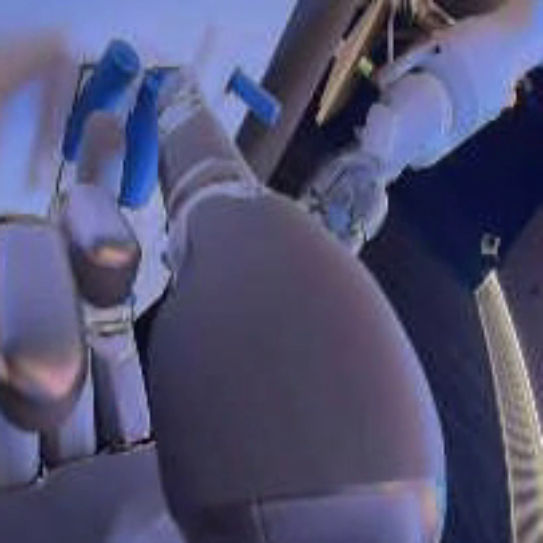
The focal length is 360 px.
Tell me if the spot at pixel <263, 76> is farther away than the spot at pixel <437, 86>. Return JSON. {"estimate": false}
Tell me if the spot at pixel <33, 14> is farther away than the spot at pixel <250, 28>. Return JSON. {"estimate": false}
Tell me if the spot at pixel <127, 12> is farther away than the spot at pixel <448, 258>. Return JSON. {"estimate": false}
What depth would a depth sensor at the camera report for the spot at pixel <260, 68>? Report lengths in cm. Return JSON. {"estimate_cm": 32.6}
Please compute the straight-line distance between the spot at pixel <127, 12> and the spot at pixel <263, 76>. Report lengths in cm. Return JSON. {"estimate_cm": 24.6}
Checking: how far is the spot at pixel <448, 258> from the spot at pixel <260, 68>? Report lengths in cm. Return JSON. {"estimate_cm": 292.4}
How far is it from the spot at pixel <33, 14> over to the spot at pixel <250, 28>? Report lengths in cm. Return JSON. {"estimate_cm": 19.5}
